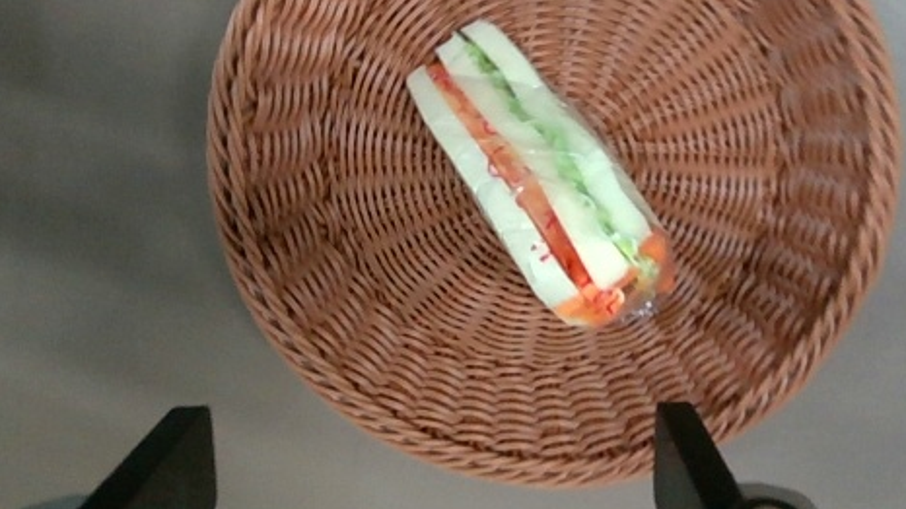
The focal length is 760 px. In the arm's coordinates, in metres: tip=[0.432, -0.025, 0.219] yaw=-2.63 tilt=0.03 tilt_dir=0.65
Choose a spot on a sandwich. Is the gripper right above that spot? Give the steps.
Sandwich: at (545, 189)
Going straight down, the gripper lands at: (505, 261)
Error right in the image ≈ 0.014 m
Error up in the image ≈ 0.025 m
Image right, in the arm's axes = (cos(yaw), sin(yaw)) = (cos(-2.63), sin(-2.63)) = (-0.872, -0.490)
Image up, in the arm's axes = (-sin(yaw), cos(yaw)) = (0.490, -0.872)
Move = error right * image right + error up * image up = 0.014 * (-0.872, -0.490) + 0.025 * (0.490, -0.872) = (0.000, -0.029) m
Goal = tip + move = (0.432, -0.025) + (0.000, -0.029) = (0.432, -0.054) m
Length of the move = sqrt(0.000^2 + (-0.029)^2) = 0.029 m
Lined up (within 0.02 m)? 0.029 >= 0.02, so no
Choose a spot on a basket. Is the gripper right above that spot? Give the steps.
Basket: at (331, 271)
Going straight down, the gripper lands at: (505, 261)
Error right in the image ≈ -0.089 m
Error up in the image ≈ -0.032 m
Image right, in the arm's axes = (cos(yaw), sin(yaw)) = (cos(-2.63), sin(-2.63)) = (-0.872, -0.490)
Image up, in the arm's axes = (-sin(yaw), cos(yaw)) = (0.490, -0.872)
Move = error right * image right + error up * image up = -0.089 * (-0.872, -0.490) + (-0.032) * (0.490, -0.872) = (0.062, 0.072) m
Goal = tip + move = (0.432, -0.025) + (0.062, 0.072) = (0.494, 0.047) m
Length of the move = sqrt(0.062^2 + 0.072^2) = 0.095 m
Lined up (within 0.02 m)? 0.095 >= 0.02, so no
